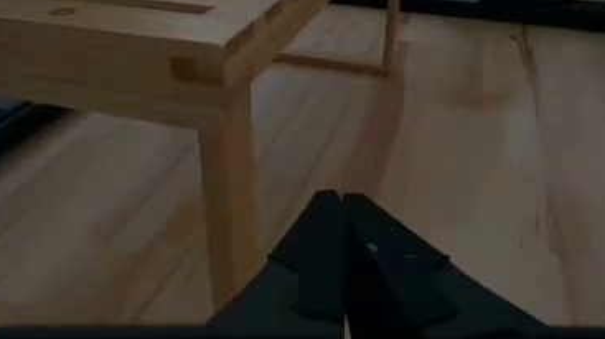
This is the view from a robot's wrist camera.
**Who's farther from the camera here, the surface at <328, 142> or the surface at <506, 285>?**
I'd go with the surface at <328, 142>.

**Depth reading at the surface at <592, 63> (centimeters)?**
55.7 cm.

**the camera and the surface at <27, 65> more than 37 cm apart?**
nope

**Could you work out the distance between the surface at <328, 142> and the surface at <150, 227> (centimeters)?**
~15.3 cm

